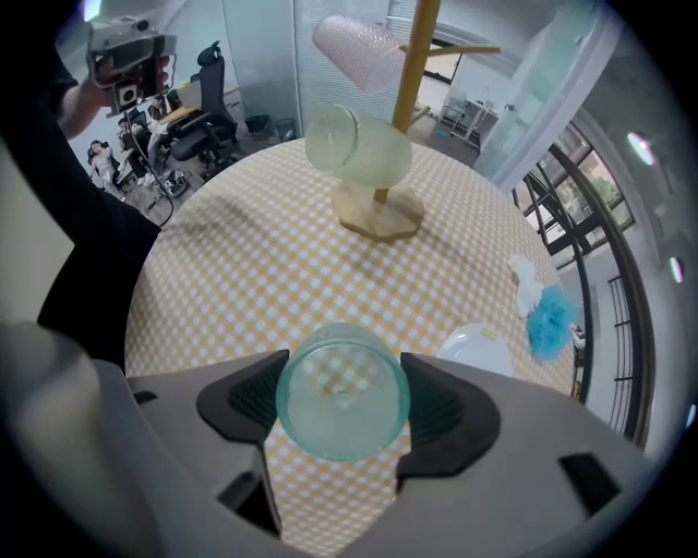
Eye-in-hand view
<question>camera distance: the spot at column 421, row 219 less than the spot at column 368, row 301?</question>
<answer>no</answer>
<question>From this vantage point, how far off is the spot at column 273, row 136? Use cm.</question>
<answer>about 168.9cm</answer>
<question>Is the spot at column 359, row 310 less than 12cm out from the lens?</question>
<answer>no</answer>
